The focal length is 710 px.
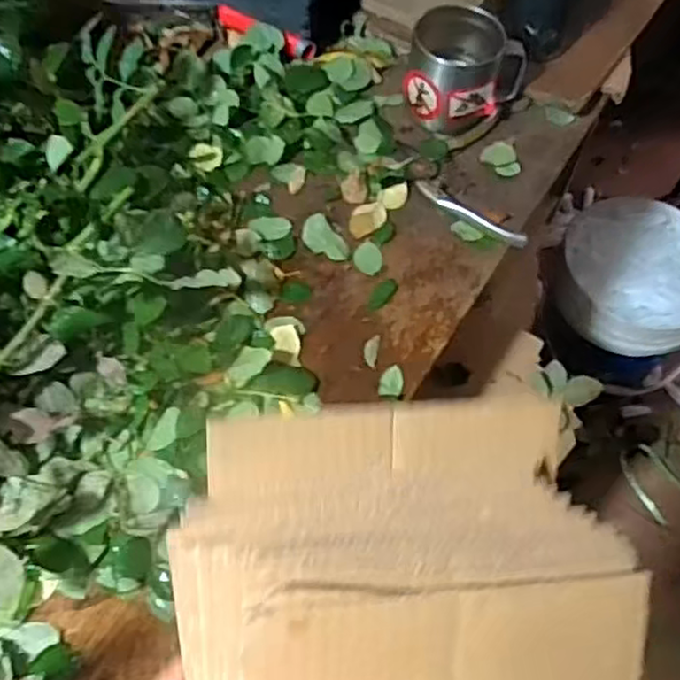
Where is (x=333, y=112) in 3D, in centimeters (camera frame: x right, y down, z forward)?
(-0.7, -25.6, 79.8)

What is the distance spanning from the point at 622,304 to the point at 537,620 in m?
1.065

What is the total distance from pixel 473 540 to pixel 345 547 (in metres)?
0.053

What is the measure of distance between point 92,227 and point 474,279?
361 millimetres

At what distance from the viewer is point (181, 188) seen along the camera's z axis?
702 mm

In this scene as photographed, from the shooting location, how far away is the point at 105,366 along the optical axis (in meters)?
0.588

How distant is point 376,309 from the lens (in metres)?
0.681

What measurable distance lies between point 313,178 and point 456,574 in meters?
0.555

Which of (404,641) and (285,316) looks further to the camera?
(285,316)

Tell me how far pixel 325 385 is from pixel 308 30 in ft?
1.434

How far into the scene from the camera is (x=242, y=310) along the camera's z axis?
0.660 metres

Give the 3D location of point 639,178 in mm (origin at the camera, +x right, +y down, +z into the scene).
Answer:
(793, -427, 1854)

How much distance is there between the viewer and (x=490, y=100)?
2.504 feet

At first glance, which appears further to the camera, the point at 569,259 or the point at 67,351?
the point at 569,259

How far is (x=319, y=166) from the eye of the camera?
2.492ft

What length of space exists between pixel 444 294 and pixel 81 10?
555 mm

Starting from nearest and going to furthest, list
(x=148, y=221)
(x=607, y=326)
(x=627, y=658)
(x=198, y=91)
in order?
(x=627, y=658), (x=148, y=221), (x=198, y=91), (x=607, y=326)

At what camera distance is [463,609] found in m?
0.258

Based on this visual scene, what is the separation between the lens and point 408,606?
25.3 centimetres

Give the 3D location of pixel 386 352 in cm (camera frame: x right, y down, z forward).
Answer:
(4.4, 1.2, 66.0)

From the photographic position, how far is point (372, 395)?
25.12 inches

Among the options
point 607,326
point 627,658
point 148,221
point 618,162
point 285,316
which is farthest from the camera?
point 618,162

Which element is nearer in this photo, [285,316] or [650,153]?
[285,316]
